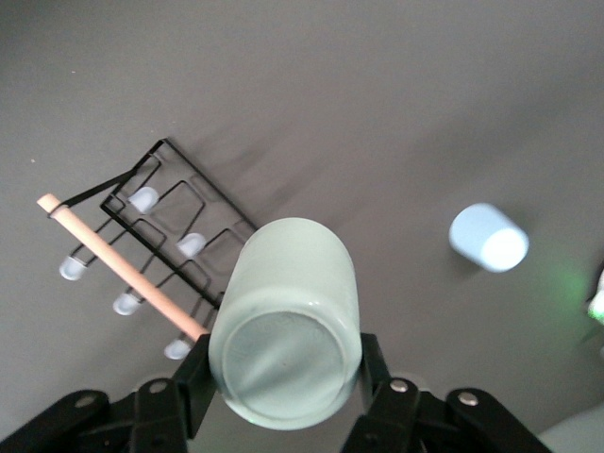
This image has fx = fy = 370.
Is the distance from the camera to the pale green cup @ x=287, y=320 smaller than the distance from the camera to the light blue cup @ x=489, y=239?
Yes.
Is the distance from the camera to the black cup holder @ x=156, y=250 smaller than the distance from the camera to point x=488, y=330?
Yes.
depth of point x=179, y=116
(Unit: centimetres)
About 46.3 cm.
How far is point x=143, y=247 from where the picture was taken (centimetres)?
About 51.6 cm.
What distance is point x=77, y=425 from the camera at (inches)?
About 3.8 in.
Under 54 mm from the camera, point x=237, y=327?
No.
